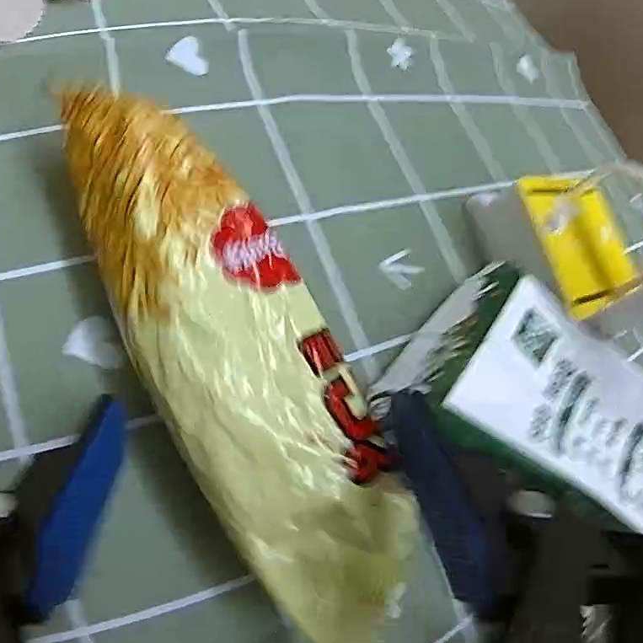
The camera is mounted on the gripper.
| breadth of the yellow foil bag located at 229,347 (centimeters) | 4.3 |
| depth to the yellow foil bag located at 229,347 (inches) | 4.3 |
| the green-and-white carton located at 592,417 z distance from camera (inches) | 4.7 |
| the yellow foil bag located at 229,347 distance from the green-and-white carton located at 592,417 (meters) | 0.103 |
